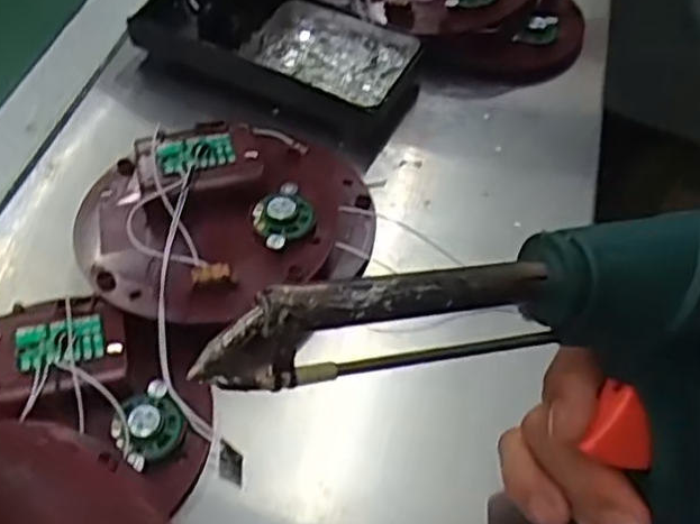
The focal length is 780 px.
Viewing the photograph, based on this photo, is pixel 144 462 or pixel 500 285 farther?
pixel 144 462

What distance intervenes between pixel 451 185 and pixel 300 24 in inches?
6.06

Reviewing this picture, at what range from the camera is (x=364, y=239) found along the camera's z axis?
0.396m

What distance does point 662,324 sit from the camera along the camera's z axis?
0.225 meters

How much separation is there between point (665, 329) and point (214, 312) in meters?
0.181

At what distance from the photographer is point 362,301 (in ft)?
0.656

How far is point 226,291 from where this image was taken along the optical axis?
13.18 inches

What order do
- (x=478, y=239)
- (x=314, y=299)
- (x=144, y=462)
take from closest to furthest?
(x=314, y=299), (x=144, y=462), (x=478, y=239)

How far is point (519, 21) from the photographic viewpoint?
1.601 ft

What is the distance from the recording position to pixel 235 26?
0.478 m

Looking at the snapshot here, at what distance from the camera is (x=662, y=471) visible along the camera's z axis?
25.5 cm

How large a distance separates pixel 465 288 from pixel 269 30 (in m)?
0.314

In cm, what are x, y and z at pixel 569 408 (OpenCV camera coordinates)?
(6.9, 4.6, 24.8)

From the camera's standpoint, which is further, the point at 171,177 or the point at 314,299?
the point at 171,177

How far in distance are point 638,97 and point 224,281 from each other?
0.646m

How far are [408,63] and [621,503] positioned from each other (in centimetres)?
28.9

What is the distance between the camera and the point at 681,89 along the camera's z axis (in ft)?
2.692

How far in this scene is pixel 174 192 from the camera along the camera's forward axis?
0.353m

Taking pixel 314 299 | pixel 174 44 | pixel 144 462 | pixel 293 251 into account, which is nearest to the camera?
pixel 314 299

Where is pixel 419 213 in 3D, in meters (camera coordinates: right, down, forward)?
(0.037, -0.025, 0.413)

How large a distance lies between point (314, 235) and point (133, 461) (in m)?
0.129

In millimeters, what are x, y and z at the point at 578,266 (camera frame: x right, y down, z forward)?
(63, 1, 219)

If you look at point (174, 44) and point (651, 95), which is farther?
point (651, 95)
